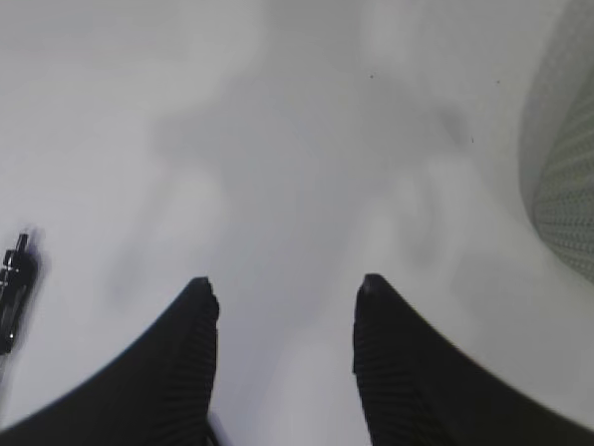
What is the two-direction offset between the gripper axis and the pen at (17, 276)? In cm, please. Left by 12.6 cm and down by 6.5 cm.
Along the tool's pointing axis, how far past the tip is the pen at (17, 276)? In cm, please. Roughly 10.3 cm.
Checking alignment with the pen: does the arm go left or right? Left.
